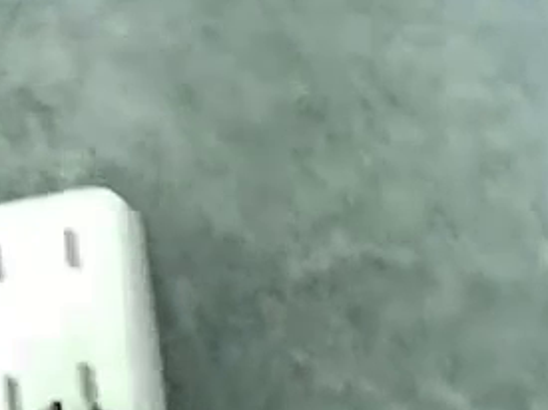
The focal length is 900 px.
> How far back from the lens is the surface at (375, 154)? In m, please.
Approx. 0.170 meters
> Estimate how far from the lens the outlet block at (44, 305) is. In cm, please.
Approx. 12.9 centimeters
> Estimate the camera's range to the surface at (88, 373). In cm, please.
Approx. 12.7 centimeters
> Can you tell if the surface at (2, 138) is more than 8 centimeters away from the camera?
Yep
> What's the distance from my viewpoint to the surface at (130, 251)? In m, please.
Approx. 0.135 meters
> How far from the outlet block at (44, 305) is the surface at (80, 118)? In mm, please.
Approx. 47 millimeters
